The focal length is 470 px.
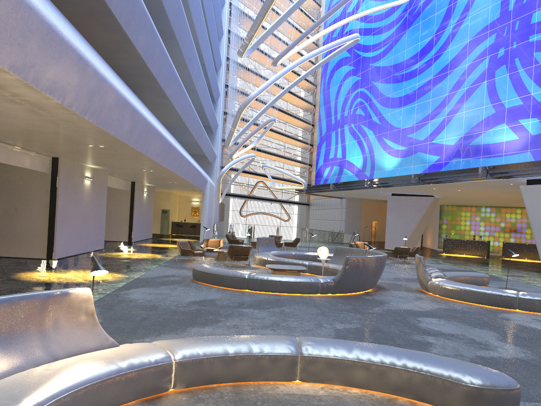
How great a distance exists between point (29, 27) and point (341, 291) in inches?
331

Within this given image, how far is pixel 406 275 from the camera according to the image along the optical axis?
55.6 ft

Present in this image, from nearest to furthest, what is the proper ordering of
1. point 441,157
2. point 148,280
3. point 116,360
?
point 116,360 < point 148,280 < point 441,157

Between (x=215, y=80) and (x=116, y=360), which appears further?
(x=215, y=80)

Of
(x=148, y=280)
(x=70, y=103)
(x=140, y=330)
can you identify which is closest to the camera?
(x=140, y=330)

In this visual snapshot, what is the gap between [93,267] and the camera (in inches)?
185

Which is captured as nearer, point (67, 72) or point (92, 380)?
point (92, 380)

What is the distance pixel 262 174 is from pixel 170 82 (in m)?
34.4

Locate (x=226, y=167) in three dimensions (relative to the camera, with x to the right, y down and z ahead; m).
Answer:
(-3.06, -3.59, 32.91)

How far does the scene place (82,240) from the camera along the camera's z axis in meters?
18.2

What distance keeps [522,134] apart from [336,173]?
17.9 metres

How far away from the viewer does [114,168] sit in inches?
752

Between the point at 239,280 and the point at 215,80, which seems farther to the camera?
the point at 215,80

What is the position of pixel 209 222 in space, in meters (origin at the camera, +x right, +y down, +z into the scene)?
(-4.56, 0.28, 34.95)

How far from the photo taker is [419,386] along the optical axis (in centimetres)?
466

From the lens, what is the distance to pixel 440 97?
27.0 m

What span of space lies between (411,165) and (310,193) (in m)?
13.1

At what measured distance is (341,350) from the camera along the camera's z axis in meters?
5.10

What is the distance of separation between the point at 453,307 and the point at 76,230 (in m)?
13.5

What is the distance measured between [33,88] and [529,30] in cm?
2233

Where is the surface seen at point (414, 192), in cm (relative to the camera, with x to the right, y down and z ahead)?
(986, -183, 3196)

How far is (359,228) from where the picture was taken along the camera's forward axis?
4696 cm

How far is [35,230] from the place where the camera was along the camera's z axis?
617 inches
